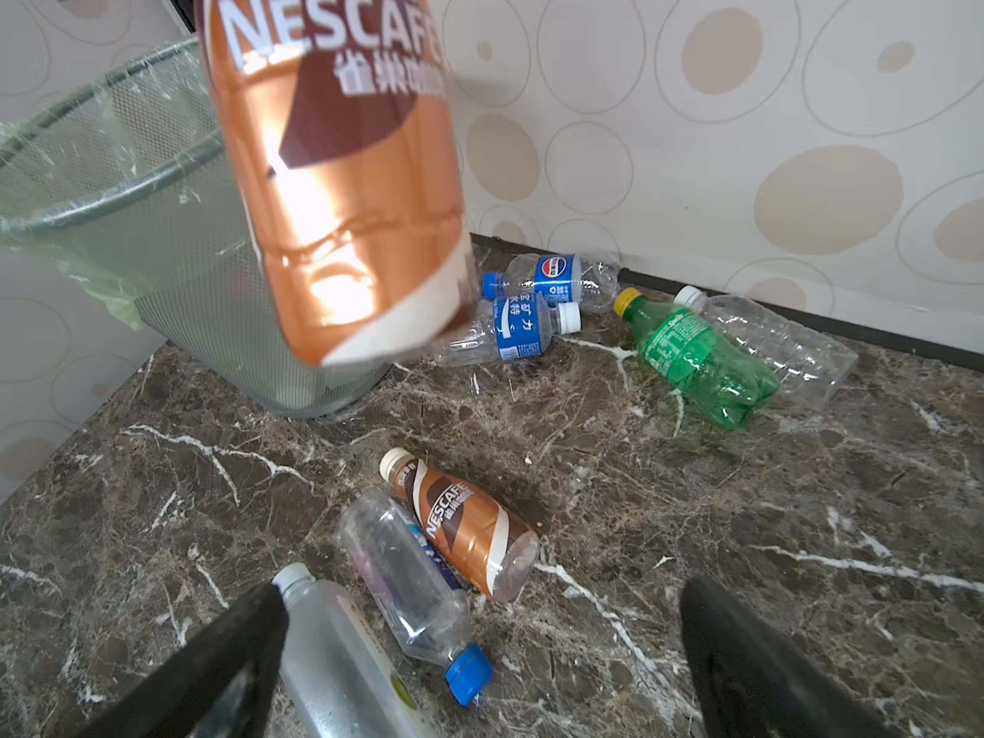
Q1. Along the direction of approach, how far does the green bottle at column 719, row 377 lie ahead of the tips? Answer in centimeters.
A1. approx. 24.5 centimeters

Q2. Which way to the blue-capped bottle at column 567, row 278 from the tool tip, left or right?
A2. right

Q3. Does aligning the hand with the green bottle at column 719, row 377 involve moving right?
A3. yes

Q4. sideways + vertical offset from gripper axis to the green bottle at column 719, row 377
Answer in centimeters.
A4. right by 20.4 centimeters, then down by 8.0 centimeters

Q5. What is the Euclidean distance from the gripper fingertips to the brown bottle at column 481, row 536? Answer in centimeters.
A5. approx. 22.5 centimeters

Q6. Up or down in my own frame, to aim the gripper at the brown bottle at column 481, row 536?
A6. down

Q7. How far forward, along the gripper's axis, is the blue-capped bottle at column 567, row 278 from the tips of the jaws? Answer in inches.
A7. approx. 14.7 inches

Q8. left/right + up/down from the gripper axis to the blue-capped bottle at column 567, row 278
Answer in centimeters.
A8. right by 9.6 centimeters, then down by 3.5 centimeters

